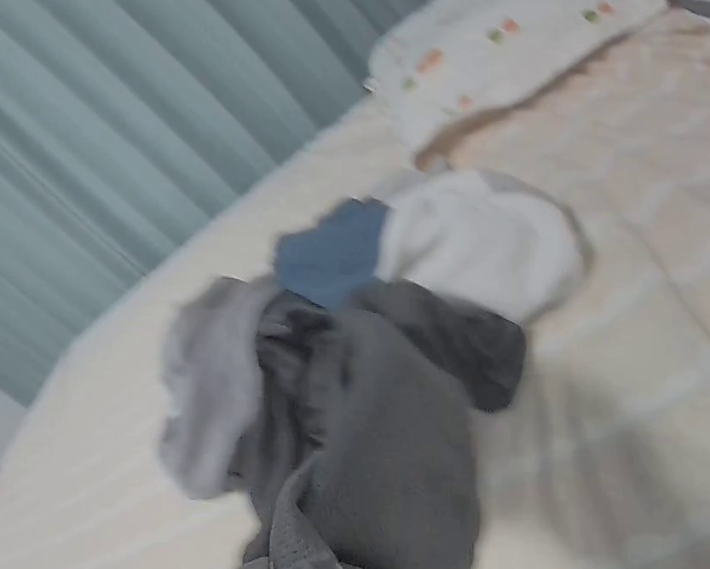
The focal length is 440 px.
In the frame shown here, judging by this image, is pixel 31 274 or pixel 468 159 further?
pixel 31 274

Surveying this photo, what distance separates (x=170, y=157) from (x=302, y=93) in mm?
539

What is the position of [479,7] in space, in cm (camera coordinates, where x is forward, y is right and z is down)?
(65.4, 21.0, -44.1)

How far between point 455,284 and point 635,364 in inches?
5.15

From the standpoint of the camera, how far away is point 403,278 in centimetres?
33.2

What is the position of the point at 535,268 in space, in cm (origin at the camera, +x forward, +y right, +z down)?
(31.5, 13.0, -1.3)

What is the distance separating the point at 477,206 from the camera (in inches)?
13.23

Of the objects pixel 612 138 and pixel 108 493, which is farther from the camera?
pixel 108 493

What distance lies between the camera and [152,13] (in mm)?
1239

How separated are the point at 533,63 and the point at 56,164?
172.0 cm

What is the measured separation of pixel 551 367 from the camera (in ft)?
0.96

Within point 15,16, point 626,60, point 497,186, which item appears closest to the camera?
point 497,186

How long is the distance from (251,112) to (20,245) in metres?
1.28

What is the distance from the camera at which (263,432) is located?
374 mm

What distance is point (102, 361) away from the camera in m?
1.08

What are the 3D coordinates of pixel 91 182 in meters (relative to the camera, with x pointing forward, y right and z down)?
(1.561, -1.036, -0.432)

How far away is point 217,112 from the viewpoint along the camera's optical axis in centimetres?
145.3

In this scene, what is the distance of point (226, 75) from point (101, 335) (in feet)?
3.25

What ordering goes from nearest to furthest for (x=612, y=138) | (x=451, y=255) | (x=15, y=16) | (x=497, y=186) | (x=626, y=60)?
(x=451, y=255), (x=497, y=186), (x=612, y=138), (x=626, y=60), (x=15, y=16)

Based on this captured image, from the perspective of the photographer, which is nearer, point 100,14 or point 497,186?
point 497,186

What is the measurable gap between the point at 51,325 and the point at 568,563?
2479 millimetres

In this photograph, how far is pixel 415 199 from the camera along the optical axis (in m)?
0.35

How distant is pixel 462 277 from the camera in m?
0.32
